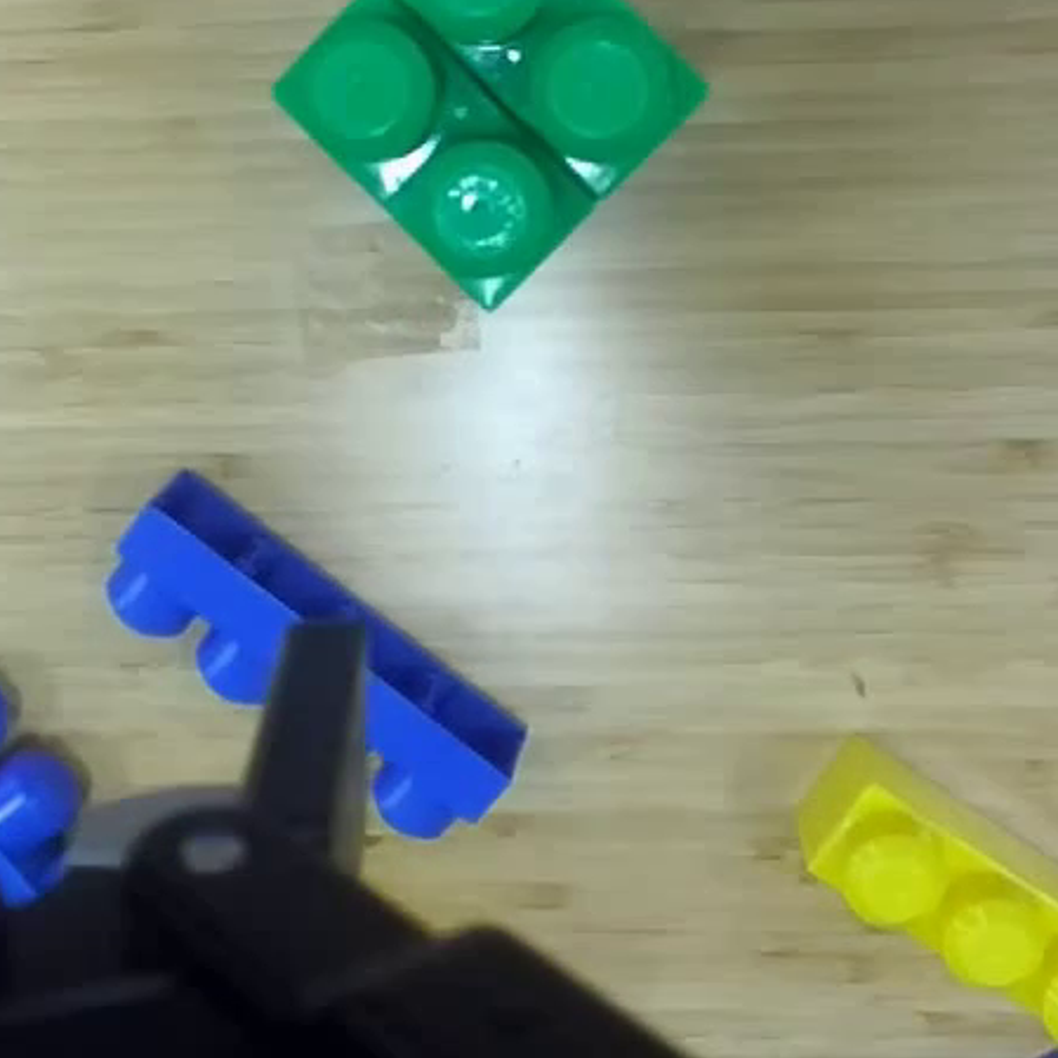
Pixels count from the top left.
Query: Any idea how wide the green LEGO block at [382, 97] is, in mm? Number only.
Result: 30
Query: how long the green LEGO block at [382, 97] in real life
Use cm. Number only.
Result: 6.0
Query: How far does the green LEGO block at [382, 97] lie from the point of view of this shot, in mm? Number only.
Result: 325
